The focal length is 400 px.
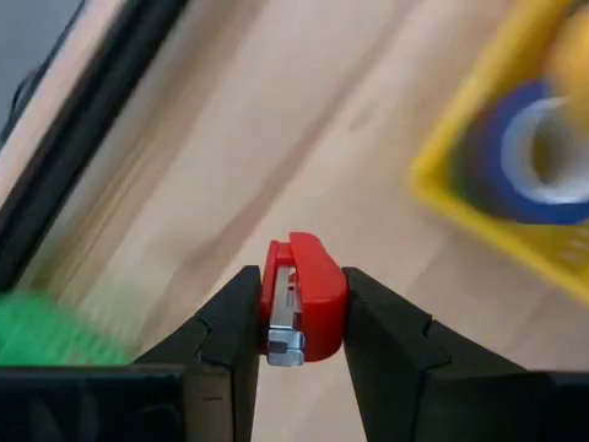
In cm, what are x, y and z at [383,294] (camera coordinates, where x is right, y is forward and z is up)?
(1.9, 8.9, -1.6)

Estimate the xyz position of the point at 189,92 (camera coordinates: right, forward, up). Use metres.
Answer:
(-0.056, 0.206, 0.068)

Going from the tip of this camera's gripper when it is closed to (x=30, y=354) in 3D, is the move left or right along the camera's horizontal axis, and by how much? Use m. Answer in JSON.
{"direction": "left", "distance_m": 0.117}

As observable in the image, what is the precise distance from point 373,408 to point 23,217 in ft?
0.646

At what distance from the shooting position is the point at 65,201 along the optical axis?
21.0cm

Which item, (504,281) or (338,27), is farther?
(504,281)

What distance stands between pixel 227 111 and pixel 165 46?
4.7cm

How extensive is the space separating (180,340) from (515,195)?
15.2cm

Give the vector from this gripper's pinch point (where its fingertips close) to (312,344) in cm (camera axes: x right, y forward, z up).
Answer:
(0.2, -1.8, -0.8)

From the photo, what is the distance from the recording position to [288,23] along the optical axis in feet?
0.669

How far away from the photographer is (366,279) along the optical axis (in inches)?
3.89

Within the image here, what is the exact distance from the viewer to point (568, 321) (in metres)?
0.229

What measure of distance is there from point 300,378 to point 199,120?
0.509ft

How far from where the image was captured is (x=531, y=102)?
0.163 metres

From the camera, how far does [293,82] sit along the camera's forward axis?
0.682ft

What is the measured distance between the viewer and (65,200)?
0.688 feet

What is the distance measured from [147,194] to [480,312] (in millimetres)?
195

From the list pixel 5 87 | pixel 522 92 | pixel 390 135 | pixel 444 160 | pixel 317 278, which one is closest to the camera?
pixel 317 278

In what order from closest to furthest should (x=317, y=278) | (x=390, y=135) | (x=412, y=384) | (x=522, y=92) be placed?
(x=412, y=384) → (x=317, y=278) → (x=522, y=92) → (x=390, y=135)

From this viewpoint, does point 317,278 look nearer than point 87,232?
Yes

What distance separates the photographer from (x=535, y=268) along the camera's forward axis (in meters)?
0.165

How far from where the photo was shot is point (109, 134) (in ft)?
0.681

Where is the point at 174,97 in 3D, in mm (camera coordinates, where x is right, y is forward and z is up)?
(-64, 206, 65)

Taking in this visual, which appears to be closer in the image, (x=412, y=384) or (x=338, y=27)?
(x=412, y=384)

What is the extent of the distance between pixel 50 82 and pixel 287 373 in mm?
206

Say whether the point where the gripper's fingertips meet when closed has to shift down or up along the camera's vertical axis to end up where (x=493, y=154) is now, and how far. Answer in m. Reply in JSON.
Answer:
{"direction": "up", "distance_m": 0.047}

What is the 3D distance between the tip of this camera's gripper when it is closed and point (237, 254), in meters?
0.114
